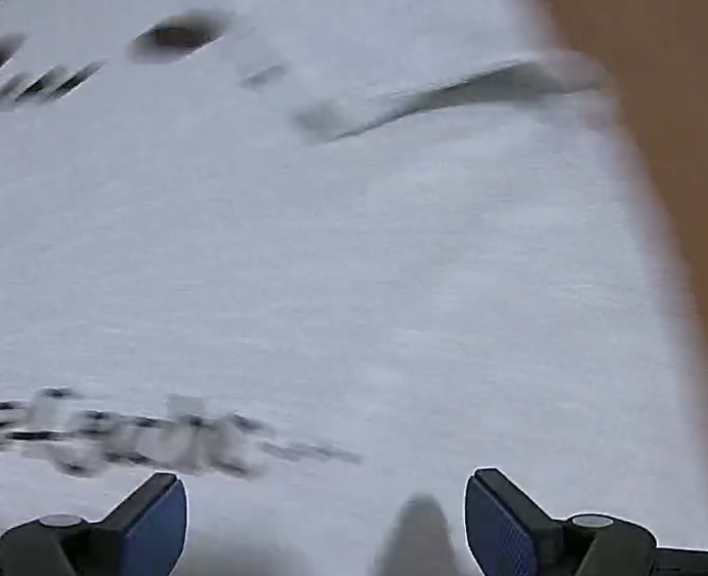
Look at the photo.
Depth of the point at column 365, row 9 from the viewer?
0.378 metres
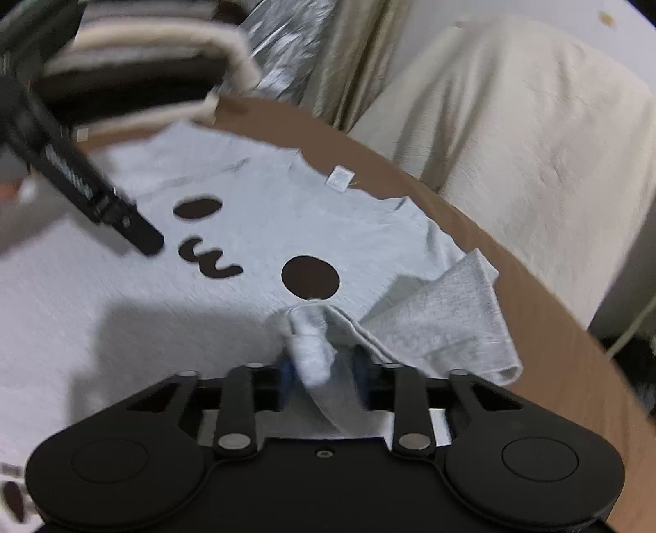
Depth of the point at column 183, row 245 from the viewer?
0.216 metres
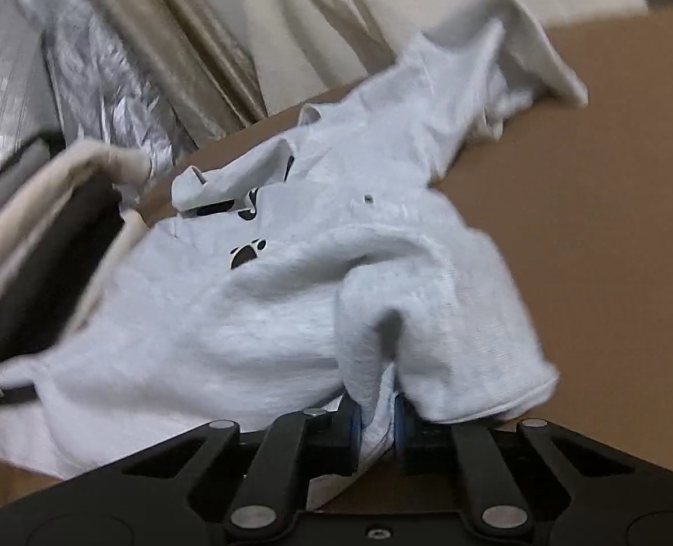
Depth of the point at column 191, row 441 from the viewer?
0.084 metres
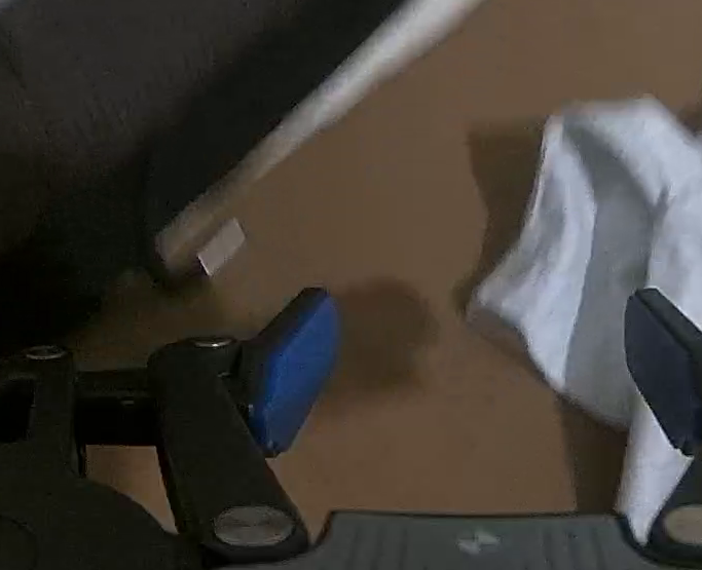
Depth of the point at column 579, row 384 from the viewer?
0.227 metres
